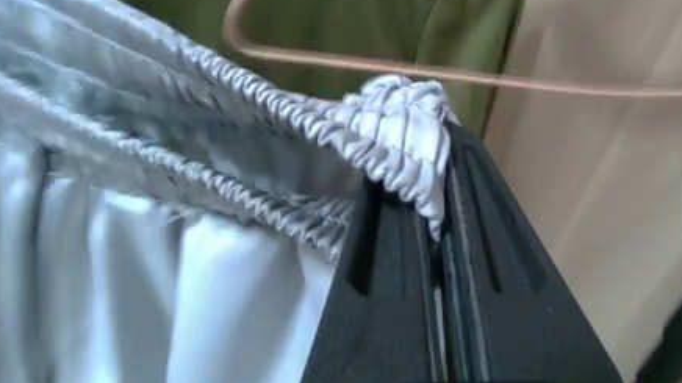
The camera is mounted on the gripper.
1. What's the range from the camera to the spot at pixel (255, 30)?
roughly 48.7 cm
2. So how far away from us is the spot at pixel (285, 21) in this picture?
roughly 48.3 cm
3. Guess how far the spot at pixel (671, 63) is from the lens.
roughly 45.3 cm
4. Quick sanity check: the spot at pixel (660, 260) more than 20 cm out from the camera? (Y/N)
Y
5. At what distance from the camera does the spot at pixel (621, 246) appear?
roughly 56.3 cm
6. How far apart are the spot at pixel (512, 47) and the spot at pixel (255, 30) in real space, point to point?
roughly 25.6 cm
